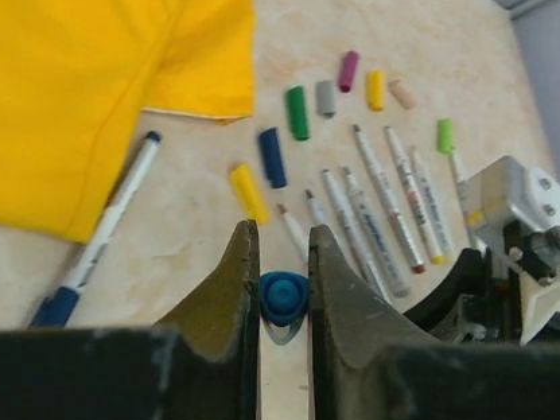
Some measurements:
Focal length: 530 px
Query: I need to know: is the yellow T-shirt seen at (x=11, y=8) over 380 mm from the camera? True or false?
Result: False.
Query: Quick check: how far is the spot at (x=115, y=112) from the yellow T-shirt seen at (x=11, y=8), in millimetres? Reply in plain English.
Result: The direct distance between the spot at (x=115, y=112) and the yellow T-shirt seen at (x=11, y=8) works out to 68 mm.
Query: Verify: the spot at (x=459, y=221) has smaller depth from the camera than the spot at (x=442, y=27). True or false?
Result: True.
